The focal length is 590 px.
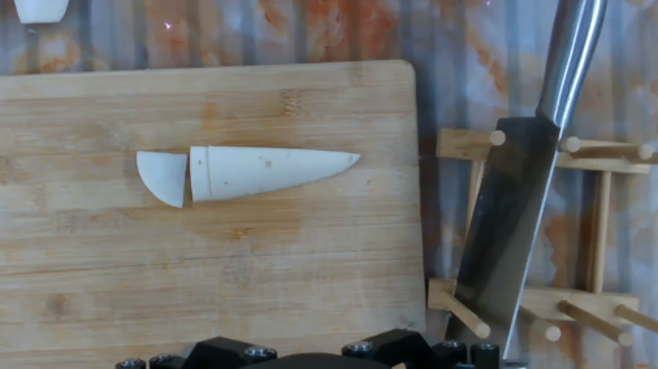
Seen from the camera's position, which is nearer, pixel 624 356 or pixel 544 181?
pixel 544 181

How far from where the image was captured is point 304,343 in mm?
431

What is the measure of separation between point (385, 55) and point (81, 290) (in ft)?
0.933

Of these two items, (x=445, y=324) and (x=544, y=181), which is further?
(x=445, y=324)

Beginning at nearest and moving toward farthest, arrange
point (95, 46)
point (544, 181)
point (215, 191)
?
1. point (544, 181)
2. point (215, 191)
3. point (95, 46)

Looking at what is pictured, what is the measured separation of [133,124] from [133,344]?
16.1 cm

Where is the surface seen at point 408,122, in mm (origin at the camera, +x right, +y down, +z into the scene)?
(59, -45, 432)

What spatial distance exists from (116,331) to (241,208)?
5.02 inches

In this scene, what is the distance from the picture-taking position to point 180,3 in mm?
441

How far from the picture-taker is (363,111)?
0.430 metres

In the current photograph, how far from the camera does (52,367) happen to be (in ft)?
1.389

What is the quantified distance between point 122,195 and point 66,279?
0.241 feet

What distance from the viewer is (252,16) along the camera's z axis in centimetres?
44.3

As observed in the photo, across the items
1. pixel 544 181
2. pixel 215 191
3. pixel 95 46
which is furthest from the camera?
pixel 95 46

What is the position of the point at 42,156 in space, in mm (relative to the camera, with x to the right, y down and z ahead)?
(-207, -20, 421)

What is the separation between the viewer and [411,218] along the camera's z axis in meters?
0.433

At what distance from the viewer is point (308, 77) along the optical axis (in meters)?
0.429

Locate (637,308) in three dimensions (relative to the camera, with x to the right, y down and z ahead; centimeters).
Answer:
(23.8, 9.6, 46.0)

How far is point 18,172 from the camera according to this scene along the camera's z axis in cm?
42.1

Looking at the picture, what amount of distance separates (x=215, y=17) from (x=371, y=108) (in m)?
0.137

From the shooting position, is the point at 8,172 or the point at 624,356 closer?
the point at 8,172

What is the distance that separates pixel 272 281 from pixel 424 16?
0.230 metres

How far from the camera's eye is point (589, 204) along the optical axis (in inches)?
17.96
